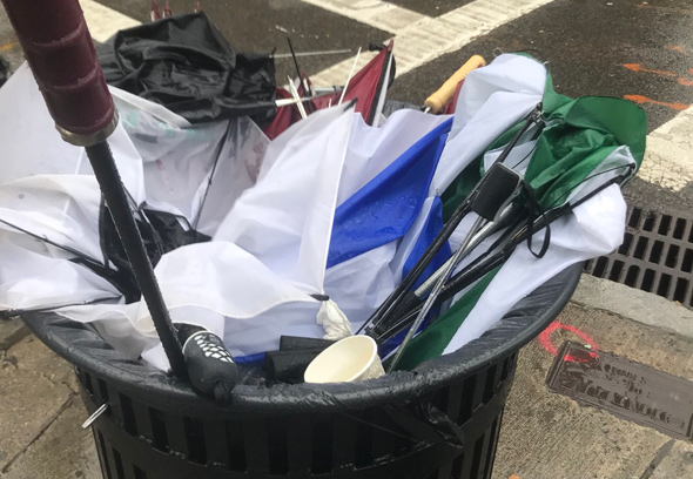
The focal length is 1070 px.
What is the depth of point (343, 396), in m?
1.073
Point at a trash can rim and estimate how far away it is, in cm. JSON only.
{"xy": [309, 395], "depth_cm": 107.4}
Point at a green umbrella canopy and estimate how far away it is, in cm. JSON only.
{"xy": [549, 180], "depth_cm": 134.5}
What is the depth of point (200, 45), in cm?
173.1
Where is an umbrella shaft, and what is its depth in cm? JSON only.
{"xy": [135, 251], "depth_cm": 96.6}
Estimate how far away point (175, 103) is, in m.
1.598
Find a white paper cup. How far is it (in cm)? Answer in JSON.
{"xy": [347, 362], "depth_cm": 123.2}
